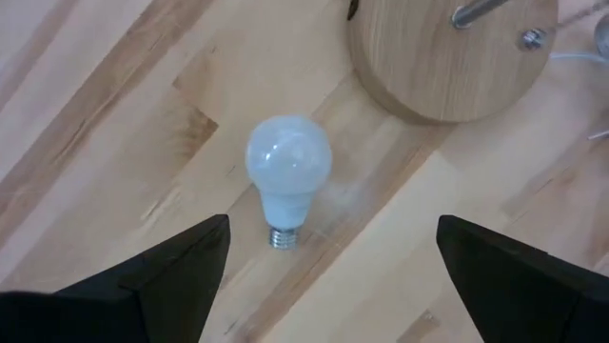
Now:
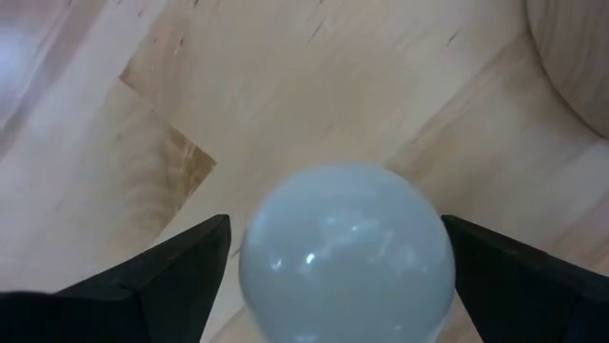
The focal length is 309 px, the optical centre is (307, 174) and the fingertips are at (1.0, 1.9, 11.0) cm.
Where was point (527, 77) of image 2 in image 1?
[358, 87]
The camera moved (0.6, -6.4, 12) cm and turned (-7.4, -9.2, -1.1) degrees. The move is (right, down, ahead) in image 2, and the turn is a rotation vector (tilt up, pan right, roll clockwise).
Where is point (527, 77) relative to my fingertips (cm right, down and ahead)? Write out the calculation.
In image 1: (358, 87)
Lens distortion: small
With the camera's turn undone = (358, 87) rotated by (7.4, 9.2, 1.1) degrees = (417, 39)
Disparity in x = 417 − 527 = -110 px
Pixels from centre = 417 − 307 = 110 px
Depth = (focal length × move right − pixels from centre × move ahead) / disparity = (309 × 0.6 − 110 × 12) / (-110) = (185.4 − 1320) / (-110) = -1134.6 / (-110) = 10.3 cm
Right of the camera = (x − centre x) × depth / focal length = (527 − 307) × 10.3 / 309 = 7.3 cm
Down from the camera = (y − centre y) × depth / focal length = (77 − 174) × 10.3 / 309 = -3.2 cm
From the fingertips = (right, down, depth) − fingertips = (7.3, -3.2, 10.3) − (1.0, 1.9, 11.0) = (6.3, -5.1, -0.7) cm
Between the fingers? no
